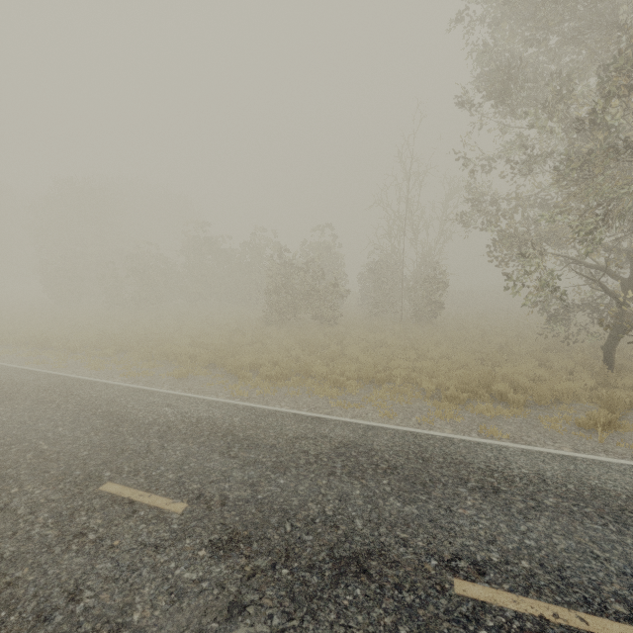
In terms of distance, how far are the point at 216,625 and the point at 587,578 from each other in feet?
13.0

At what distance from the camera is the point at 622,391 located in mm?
9172

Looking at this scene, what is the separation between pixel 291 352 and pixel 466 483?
897 cm

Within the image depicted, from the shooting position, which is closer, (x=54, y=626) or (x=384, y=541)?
(x=54, y=626)

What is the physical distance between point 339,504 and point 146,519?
8.58 feet

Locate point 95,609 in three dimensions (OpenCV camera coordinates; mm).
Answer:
(-2179, 2890, 3119)

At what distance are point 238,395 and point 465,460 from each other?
602 centimetres

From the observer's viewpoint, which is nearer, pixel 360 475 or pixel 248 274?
pixel 360 475

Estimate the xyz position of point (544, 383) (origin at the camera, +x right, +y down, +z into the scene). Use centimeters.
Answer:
(714, 209, 991)

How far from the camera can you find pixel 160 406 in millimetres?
7863

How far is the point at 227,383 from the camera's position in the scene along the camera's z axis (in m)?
10.1

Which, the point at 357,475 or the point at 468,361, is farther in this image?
the point at 468,361

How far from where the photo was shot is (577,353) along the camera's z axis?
41.0ft

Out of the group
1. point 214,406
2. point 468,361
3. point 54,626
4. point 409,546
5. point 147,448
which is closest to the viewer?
point 54,626

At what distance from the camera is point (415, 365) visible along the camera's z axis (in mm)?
12203

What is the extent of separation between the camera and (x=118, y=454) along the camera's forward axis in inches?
224

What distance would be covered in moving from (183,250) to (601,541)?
28743 mm

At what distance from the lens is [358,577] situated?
347cm

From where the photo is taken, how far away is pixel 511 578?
3480mm

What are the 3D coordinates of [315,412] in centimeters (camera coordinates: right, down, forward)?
(-4, 243, 798)

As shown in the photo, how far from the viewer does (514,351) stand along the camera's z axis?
14086mm

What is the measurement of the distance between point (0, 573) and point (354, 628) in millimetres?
3866

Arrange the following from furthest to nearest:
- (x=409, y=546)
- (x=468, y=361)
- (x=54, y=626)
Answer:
(x=468, y=361)
(x=409, y=546)
(x=54, y=626)
